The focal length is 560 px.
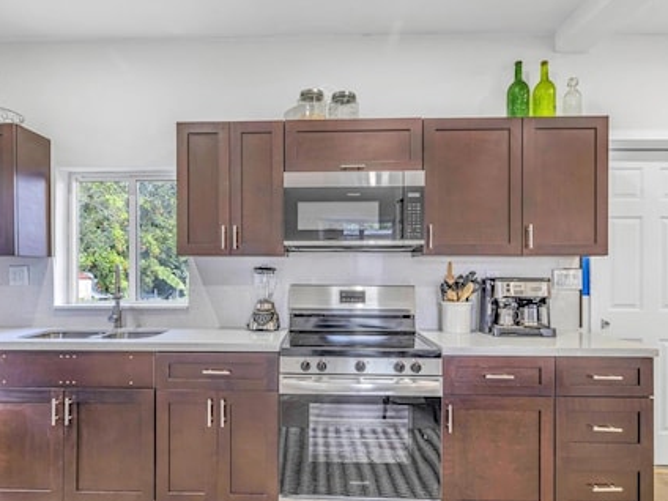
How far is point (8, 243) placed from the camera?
3.00 metres

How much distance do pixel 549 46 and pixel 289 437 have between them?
2752 mm

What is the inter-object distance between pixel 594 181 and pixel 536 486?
159 centimetres

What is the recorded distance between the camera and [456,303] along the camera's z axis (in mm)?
3210

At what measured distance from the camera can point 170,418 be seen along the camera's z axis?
8.79 ft

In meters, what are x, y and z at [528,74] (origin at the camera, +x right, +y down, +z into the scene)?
(1.16, -1.05, 3.54)

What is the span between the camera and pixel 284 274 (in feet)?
11.3

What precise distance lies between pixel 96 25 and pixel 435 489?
3.15 meters

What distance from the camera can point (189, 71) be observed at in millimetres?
3503

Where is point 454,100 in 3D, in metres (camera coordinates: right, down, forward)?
(0.72, -0.90, 3.51)

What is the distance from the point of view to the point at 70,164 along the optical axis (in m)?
3.46

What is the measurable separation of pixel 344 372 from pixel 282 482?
1.99ft

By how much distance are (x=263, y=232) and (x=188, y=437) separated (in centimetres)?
114

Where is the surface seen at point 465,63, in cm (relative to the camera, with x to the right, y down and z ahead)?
(79, -112, 352)

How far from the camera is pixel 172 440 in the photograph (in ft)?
8.76

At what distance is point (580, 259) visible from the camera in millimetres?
3479

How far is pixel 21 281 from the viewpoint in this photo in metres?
3.39

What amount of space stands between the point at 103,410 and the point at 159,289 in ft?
3.26

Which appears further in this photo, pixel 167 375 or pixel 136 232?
pixel 136 232

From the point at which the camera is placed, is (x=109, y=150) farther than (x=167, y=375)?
Yes

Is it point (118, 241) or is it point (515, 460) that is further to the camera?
point (118, 241)
